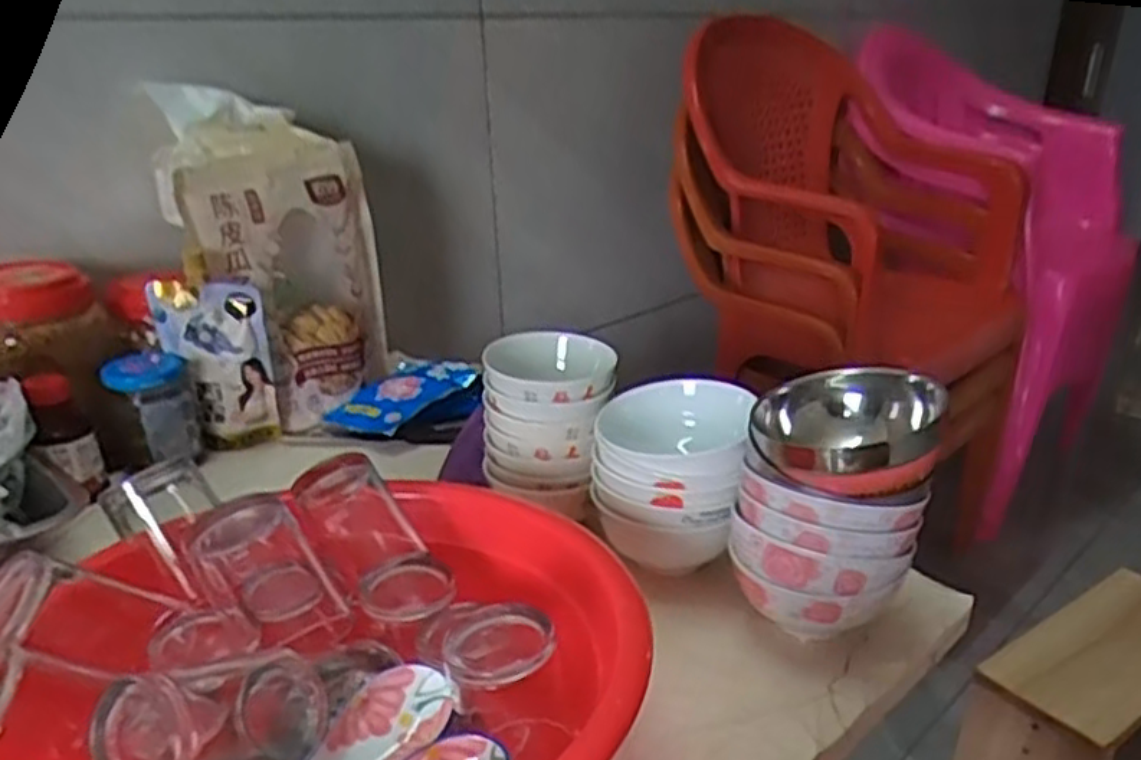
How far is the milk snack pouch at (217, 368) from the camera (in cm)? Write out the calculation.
Edges: (204, 283), (232, 448)
Actual span: about 14.3 cm
Span in the image = sqrt((232 - 204)^2 + (448 - 283)^2) = 167 px
Focal length: about 910 px
Distance = focal length * actual span / span in the image = 910 * 14.3 / 167 = 77.9 cm
